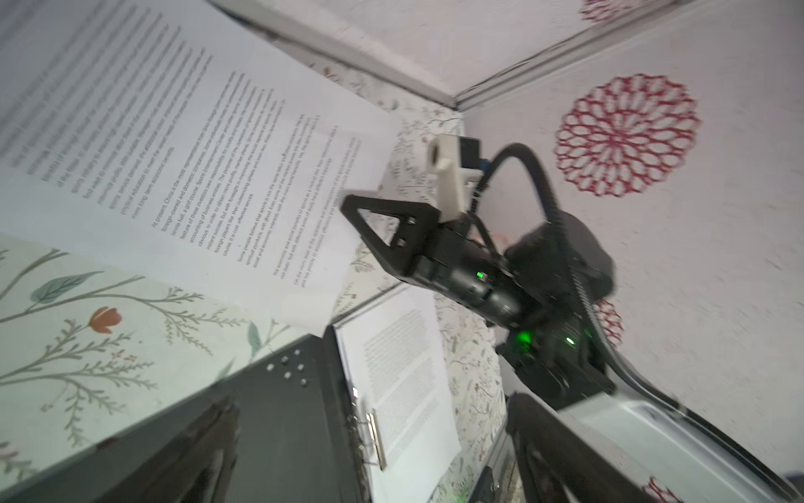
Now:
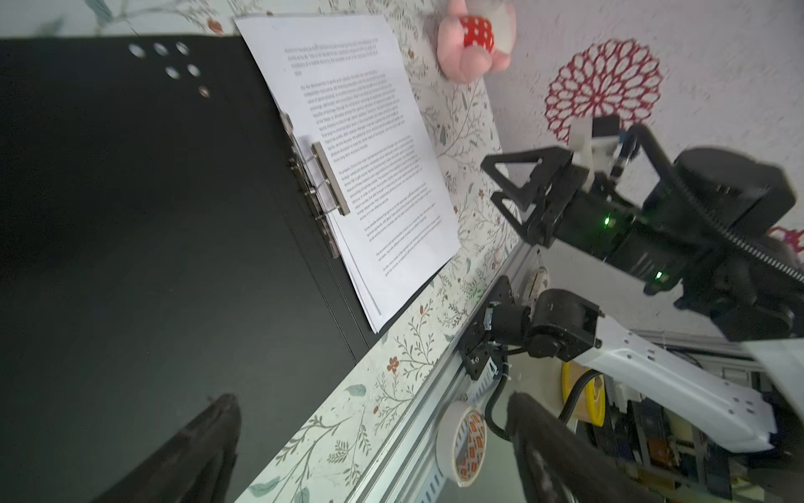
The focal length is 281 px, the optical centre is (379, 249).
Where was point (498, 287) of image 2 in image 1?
[483, 481]
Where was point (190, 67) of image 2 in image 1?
[299, 365]
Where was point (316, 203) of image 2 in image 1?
[360, 455]
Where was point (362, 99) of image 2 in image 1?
[402, 340]
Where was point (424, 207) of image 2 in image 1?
[434, 420]
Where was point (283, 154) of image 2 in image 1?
[344, 417]
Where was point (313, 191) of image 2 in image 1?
[361, 447]
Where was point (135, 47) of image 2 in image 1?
[270, 364]
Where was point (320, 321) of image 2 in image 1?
out of view
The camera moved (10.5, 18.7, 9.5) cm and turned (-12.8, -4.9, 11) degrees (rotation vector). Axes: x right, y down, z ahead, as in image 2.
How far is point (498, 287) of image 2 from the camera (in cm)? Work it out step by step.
In image 1: (483, 481)
Lens distortion: small, but non-square pixels can throw off triangulation
Depth by eye ≈ 52.1 cm
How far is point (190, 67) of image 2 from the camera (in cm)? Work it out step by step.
In image 1: (299, 365)
Lens distortion: small, but non-square pixels can throw off triangulation
Depth by eye ≈ 21.6 cm
